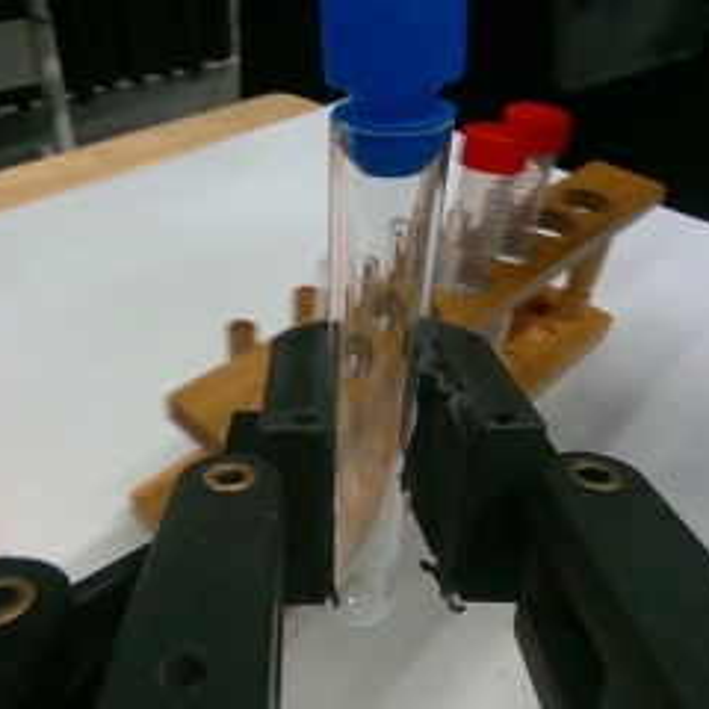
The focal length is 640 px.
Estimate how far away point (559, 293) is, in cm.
32.5
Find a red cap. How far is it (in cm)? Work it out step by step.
Location: (494, 152)
Opposite edges: (465, 145), (527, 153)
Apparent size = √((527 - 465)² + (153 - 145)²) = 63 px
Physical size ≈ 1.8 cm
Distance = focal length · physical size / apparent size = 640 · 1.8 / 63 = 18.3 cm
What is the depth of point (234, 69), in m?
2.569
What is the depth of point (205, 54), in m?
2.482
